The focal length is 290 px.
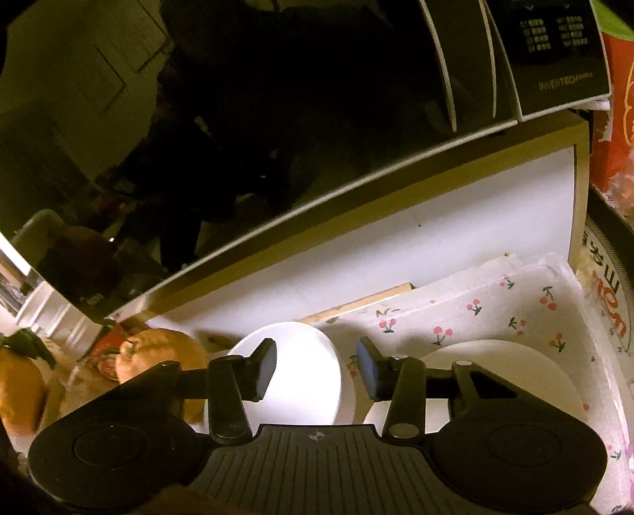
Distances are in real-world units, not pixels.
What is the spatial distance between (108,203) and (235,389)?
0.13 m

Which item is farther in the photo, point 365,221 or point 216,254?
point 365,221

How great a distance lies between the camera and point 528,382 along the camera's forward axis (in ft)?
0.35

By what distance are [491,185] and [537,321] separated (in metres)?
0.10

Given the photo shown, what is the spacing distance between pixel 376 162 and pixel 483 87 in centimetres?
5.8

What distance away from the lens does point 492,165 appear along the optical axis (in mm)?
161

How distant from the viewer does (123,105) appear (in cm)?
9.1

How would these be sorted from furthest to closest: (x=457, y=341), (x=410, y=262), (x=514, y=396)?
(x=410, y=262) → (x=457, y=341) → (x=514, y=396)

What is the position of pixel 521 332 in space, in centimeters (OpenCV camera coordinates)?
(12.9, 3.7, 15.3)

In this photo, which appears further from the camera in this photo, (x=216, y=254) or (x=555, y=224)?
(x=555, y=224)

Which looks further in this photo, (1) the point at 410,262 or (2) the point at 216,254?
(1) the point at 410,262

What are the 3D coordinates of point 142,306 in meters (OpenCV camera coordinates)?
(-0.197, 0.037, 0.289)

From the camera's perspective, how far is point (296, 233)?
0.685ft

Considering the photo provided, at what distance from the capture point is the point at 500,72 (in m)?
0.08

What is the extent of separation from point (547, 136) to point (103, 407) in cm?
25.8

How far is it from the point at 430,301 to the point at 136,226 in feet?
0.67

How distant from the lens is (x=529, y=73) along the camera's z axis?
3.14 inches

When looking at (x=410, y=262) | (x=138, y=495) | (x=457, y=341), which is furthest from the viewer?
(x=410, y=262)

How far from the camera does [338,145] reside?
11.3cm

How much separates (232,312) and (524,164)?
27.5cm

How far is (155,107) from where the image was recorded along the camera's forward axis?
0.09 metres

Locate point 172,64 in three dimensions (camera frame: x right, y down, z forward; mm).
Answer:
(-55, -79, 81)

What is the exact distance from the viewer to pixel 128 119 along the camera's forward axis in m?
0.10
